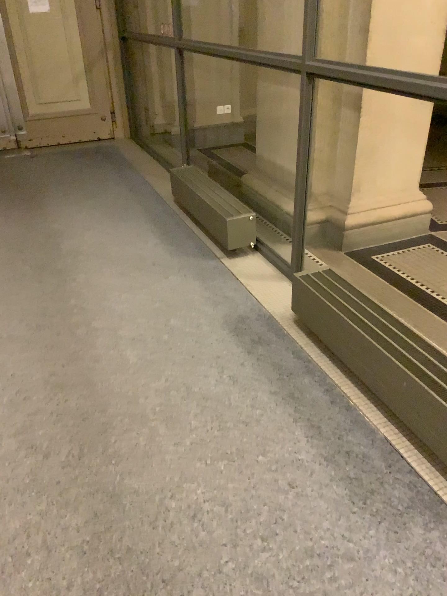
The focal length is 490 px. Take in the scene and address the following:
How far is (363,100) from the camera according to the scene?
291cm

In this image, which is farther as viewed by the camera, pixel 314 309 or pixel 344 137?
pixel 344 137

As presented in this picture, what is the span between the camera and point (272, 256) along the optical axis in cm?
303

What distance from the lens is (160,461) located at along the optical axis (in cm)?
177

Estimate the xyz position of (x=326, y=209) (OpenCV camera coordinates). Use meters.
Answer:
(0.70, -0.56, 3.36)

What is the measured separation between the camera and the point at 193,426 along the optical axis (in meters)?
1.92

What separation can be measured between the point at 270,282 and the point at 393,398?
1.21 metres

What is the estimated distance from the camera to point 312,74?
225 centimetres

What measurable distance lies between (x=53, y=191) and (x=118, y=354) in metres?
2.66

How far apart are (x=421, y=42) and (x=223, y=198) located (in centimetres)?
150

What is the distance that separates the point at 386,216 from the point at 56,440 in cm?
249

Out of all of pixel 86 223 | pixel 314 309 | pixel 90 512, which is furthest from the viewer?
pixel 86 223

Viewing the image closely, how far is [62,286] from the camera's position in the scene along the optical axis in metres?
2.92

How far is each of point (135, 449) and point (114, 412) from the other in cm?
23

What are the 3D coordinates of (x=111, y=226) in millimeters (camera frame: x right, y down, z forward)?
(-836, -496, 3723)

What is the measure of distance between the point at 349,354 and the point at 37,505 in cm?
131

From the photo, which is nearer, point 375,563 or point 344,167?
point 375,563

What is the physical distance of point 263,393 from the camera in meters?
2.06

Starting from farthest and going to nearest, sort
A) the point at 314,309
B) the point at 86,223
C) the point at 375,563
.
the point at 86,223
the point at 314,309
the point at 375,563

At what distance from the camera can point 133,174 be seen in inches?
188

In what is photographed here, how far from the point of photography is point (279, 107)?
10.6ft

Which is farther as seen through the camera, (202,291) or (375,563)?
(202,291)

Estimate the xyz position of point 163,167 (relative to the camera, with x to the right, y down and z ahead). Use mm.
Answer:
(-593, -1234, 4914)
